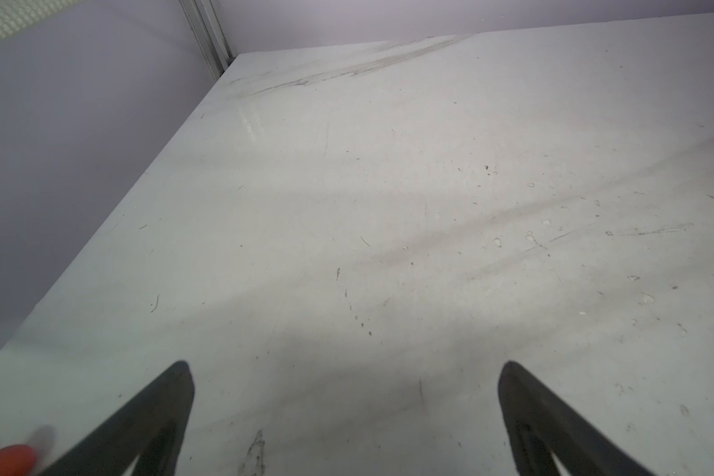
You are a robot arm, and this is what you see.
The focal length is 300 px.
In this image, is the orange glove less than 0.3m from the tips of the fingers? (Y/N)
Y
